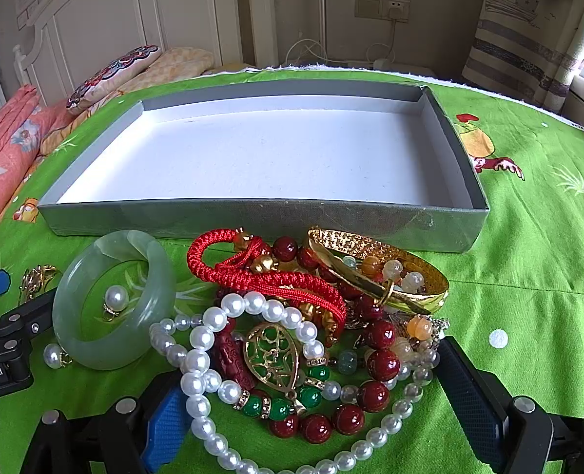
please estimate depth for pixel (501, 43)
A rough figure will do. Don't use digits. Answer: Eighteen inches.
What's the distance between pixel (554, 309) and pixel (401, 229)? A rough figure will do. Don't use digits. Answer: Four inches.
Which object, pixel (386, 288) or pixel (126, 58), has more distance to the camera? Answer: Pixel (126, 58).
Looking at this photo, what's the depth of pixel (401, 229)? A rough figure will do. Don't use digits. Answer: Five inches.
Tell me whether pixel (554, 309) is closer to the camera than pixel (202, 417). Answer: No.
